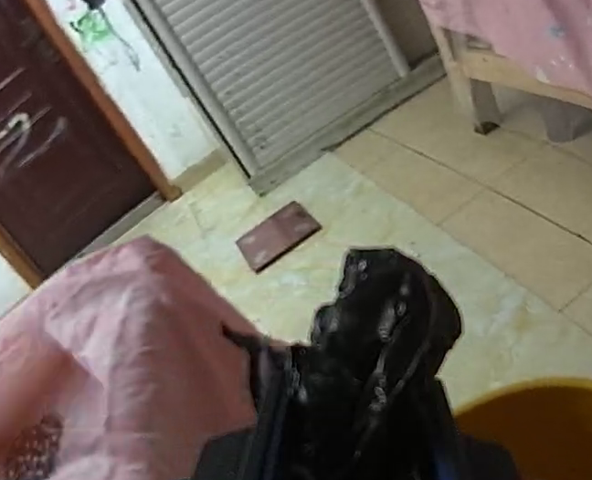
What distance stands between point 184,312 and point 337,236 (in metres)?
1.406

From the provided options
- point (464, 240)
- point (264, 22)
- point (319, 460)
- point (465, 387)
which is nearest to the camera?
point (319, 460)

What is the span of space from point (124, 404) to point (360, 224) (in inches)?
58.88

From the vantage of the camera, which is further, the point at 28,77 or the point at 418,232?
the point at 28,77

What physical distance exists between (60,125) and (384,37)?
1.529 meters

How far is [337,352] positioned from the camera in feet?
0.355

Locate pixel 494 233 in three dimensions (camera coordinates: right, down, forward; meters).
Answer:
(0.496, -0.020, 1.350)

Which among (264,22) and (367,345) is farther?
(264,22)

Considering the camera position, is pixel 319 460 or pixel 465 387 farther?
pixel 465 387

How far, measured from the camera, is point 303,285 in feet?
5.261

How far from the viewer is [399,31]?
2.136 m

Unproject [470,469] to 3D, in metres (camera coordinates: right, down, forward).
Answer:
(0.028, 0.037, 0.083)

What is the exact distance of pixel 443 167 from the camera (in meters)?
1.699

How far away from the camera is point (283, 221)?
76.02 inches

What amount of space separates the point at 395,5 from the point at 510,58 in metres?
0.888

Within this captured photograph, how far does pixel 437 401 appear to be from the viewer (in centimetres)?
9.9

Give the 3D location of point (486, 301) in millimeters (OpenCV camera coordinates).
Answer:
(422, 136, 1194)

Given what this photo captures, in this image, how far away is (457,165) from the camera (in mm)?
1671

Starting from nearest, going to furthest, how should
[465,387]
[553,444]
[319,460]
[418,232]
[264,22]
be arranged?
[319,460], [553,444], [465,387], [418,232], [264,22]

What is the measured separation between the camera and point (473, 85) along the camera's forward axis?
5.343 feet

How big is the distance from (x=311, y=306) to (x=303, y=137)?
2.862 feet

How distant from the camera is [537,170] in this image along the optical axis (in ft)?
4.732

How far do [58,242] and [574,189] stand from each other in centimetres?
232.7
